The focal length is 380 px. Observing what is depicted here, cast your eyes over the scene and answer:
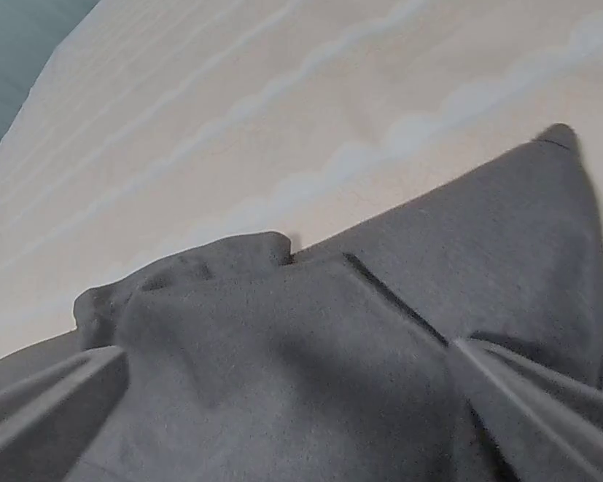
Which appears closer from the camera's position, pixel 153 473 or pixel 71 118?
pixel 153 473

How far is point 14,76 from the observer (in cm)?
149.9

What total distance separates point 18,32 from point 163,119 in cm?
177.8

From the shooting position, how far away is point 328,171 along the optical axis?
0.162 m

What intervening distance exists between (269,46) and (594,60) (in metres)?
0.190

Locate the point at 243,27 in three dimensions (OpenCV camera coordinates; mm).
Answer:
(-45, -165, 261)

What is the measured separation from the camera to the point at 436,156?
135 mm

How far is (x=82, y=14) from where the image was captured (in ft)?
4.204

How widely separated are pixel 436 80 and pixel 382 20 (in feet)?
0.193

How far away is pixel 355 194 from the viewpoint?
151 mm

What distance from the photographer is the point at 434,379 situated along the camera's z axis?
0.335 feet

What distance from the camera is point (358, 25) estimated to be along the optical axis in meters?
0.185

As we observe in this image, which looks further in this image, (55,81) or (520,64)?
(55,81)

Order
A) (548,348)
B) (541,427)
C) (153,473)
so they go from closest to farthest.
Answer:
(541,427) < (548,348) < (153,473)

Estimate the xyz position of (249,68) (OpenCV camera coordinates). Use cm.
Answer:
(-3.5, -11.3, 23.1)

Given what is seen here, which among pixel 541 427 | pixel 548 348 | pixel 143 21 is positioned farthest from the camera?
pixel 143 21

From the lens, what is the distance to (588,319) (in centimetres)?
8.7

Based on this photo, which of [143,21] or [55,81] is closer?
[143,21]

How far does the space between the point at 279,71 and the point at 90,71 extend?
48.9 centimetres

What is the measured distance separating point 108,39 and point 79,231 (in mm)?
462

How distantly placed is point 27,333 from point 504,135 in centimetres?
37.2

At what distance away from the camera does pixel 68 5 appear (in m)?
1.232

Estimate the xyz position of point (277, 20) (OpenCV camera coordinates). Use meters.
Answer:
(-0.016, -0.155, 0.236)
